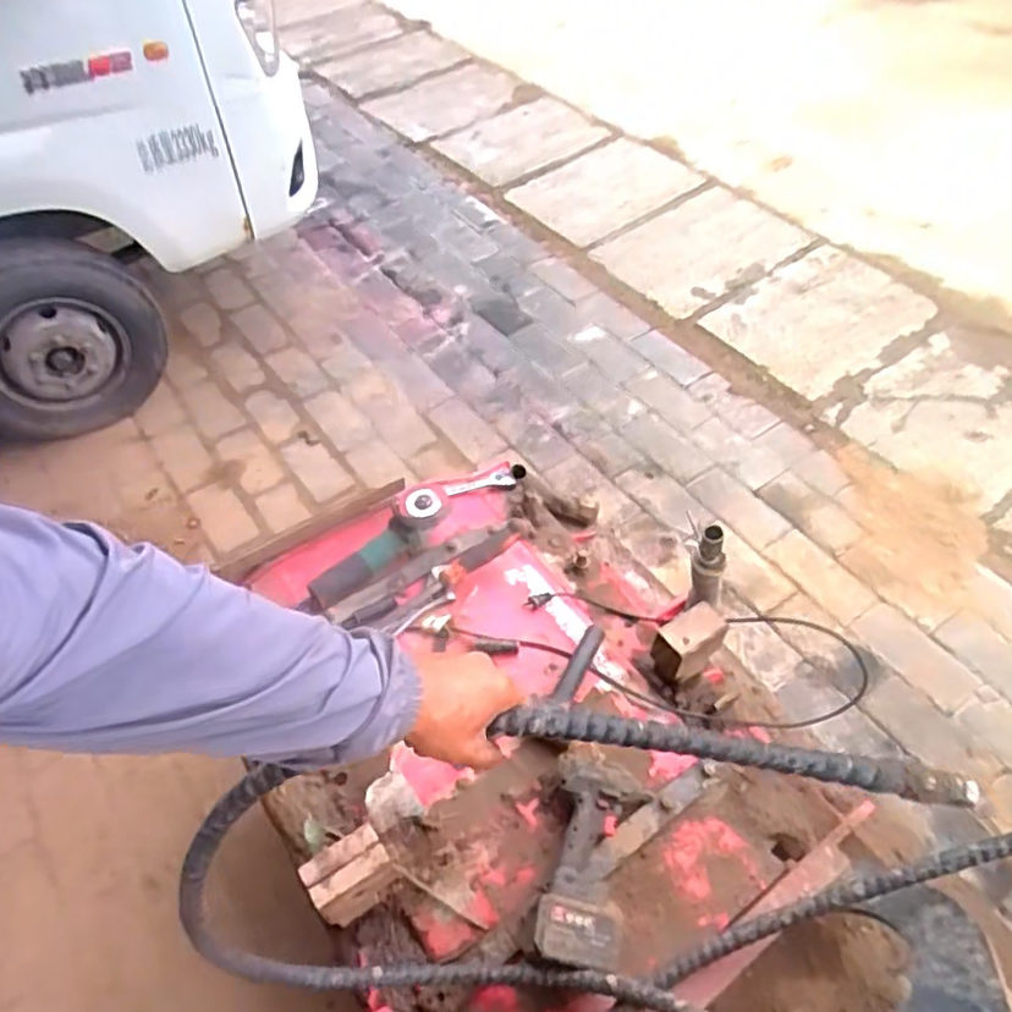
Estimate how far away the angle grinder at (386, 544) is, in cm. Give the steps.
Opposite edges: (316, 610), (439, 496)
Physical span: about 29.8 cm
Span in pixels = sqrt((439 - 316)^2 + (610 - 496)^2) = 168 px
Focal length: about 740 px
Distance = focal length * physical span / span in pixels = 740 * 29.8 / 168 = 131.3 cm
